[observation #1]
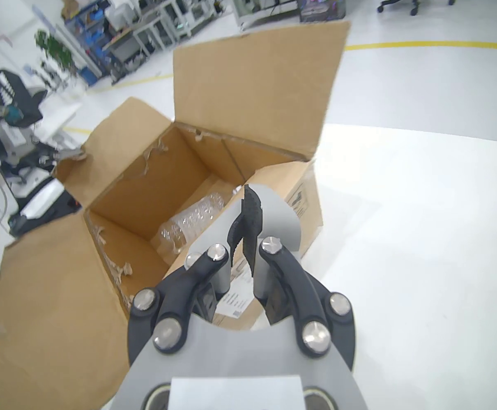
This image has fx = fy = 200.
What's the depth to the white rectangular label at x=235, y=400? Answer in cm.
4.8 centimeters
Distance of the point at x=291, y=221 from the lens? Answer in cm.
9.9 centimeters
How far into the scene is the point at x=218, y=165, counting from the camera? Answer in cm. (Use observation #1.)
40.5 centimeters
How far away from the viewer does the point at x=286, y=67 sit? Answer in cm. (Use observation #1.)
21.3 centimeters
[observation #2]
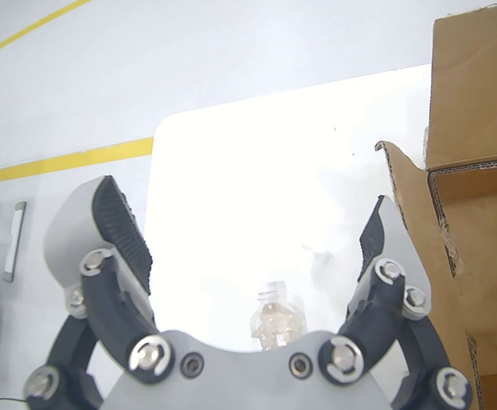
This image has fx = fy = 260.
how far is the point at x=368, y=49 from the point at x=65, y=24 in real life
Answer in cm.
226.6 centimeters
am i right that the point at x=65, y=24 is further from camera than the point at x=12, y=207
yep
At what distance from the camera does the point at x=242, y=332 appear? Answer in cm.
40.7 centimeters
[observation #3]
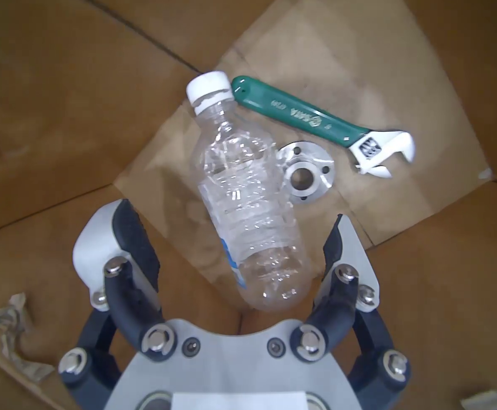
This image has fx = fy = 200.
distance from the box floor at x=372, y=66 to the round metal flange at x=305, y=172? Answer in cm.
9.3 centimeters
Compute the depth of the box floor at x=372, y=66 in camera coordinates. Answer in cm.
15.1 centimeters
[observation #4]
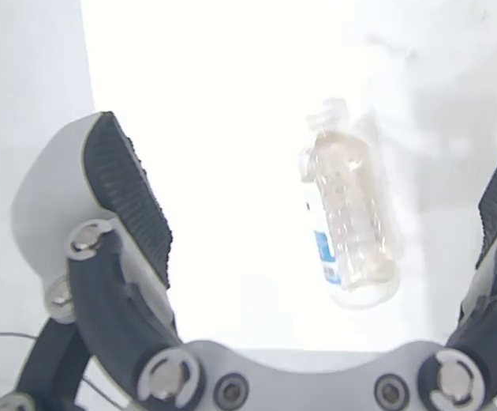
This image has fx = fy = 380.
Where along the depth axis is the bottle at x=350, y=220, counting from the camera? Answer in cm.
37.0 centimeters
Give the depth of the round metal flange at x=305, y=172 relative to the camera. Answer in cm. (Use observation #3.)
18.2 centimeters
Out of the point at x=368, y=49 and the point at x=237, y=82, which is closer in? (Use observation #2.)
the point at x=368, y=49
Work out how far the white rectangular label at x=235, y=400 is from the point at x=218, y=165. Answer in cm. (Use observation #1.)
38.5 centimeters
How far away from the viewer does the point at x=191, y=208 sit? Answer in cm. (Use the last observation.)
42.5 centimeters
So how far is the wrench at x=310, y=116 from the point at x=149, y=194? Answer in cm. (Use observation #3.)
17.4 centimeters
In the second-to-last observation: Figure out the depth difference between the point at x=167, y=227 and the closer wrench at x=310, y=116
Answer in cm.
6.0 centimeters
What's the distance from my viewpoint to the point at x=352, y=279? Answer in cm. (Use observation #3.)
8.3 centimeters
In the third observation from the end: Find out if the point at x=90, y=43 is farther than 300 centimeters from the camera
nope
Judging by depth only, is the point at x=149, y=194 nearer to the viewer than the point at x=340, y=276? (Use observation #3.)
nope
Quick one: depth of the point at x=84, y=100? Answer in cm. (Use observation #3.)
10.0 centimeters
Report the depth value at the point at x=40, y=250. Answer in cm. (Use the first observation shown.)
26.2 centimeters
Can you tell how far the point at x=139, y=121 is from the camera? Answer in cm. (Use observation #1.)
37.1 centimeters
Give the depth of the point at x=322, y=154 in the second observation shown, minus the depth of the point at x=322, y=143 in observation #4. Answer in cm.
6.2 centimeters
